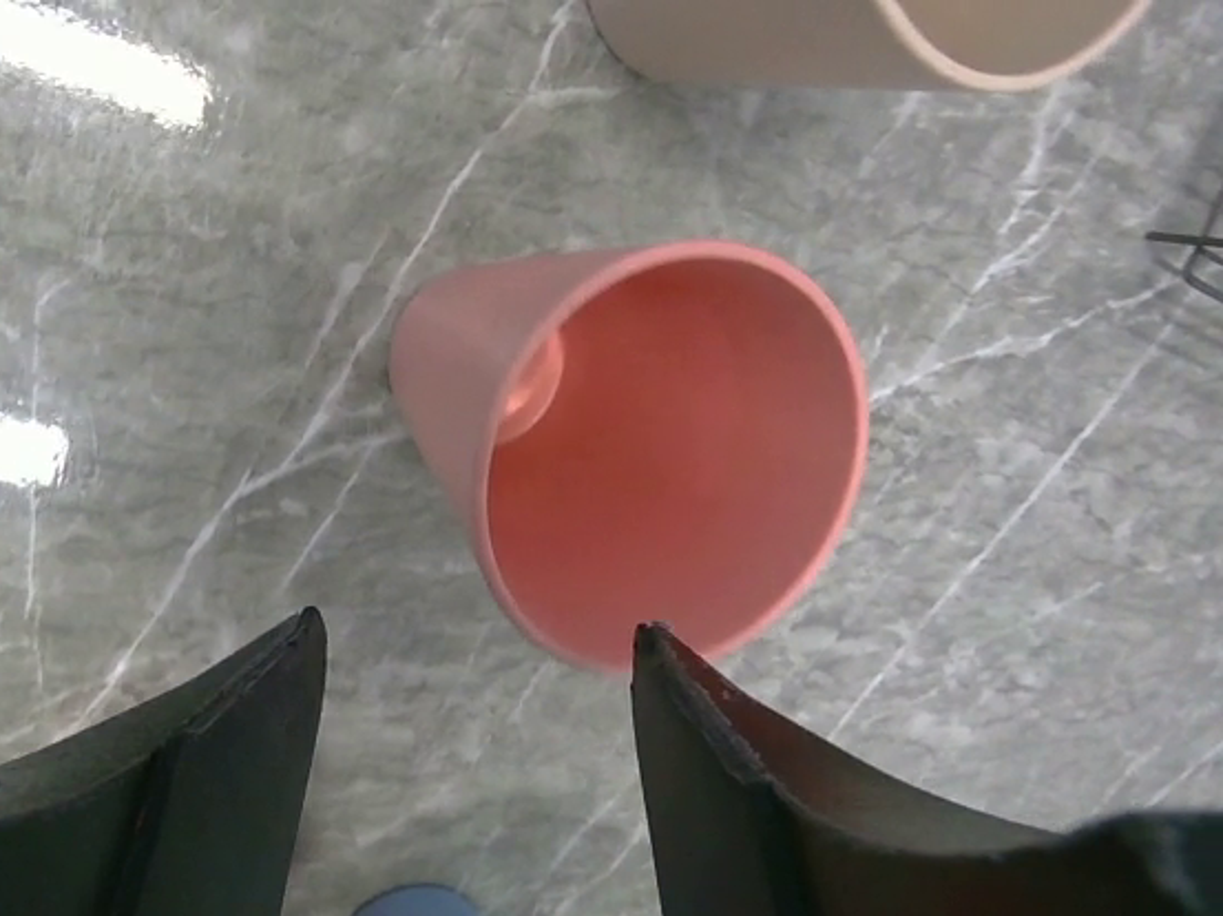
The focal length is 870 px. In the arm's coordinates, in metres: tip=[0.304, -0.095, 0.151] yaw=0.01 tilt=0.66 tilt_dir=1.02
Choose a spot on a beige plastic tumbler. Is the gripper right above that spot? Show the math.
Beige plastic tumbler: pixel (989, 45)
Spot straight below the gripper: (327, 455)
Offset right in the picture ≈ 0.123 m
Offset up in the picture ≈ 0.105 m
Picture right, in the arm's axes = (cos(yaw), sin(yaw)) = (cos(0.01), sin(0.01)) = (1.000, 0.010)
Picture up, in the arm's axes = (-sin(yaw), cos(yaw)) = (-0.010, 1.000)
Move = offset right × picture right + offset up × picture up = 0.123 × (1.000, 0.010) + 0.105 × (-0.010, 1.000) = (0.122, 0.106) m
New position = tip + move = (0.304, -0.095) + (0.122, 0.106) = (0.426, 0.011) m
Distance to move = √(0.122² + 0.106²) = 0.162 m
Lined up (within 0.02 m)? 0.162 ≥ 0.02, so no
